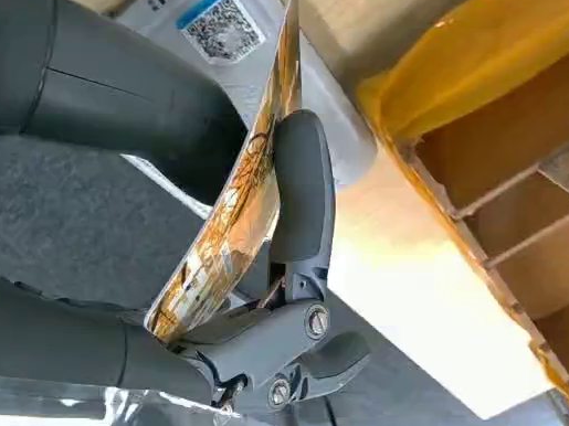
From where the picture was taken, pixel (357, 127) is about 8.2 in away.
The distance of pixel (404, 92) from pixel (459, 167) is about 1.4 in.
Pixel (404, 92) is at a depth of 7.2 in.
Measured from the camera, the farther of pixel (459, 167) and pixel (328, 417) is pixel (328, 417).
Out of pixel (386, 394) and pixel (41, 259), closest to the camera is pixel (41, 259).
